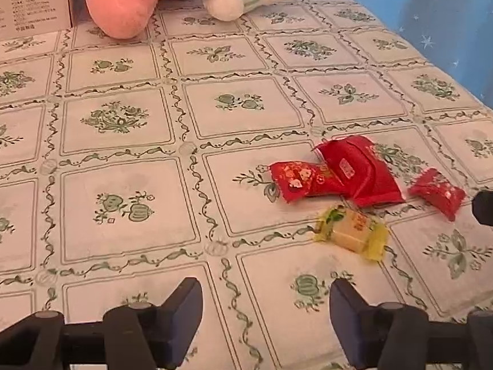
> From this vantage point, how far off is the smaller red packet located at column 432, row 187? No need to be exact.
28 cm
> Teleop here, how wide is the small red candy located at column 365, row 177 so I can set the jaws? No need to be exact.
3 cm
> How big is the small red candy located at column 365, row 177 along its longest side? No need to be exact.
5 cm
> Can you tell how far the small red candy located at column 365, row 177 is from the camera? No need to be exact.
27 cm
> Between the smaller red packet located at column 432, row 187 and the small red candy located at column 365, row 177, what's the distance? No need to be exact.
5 cm
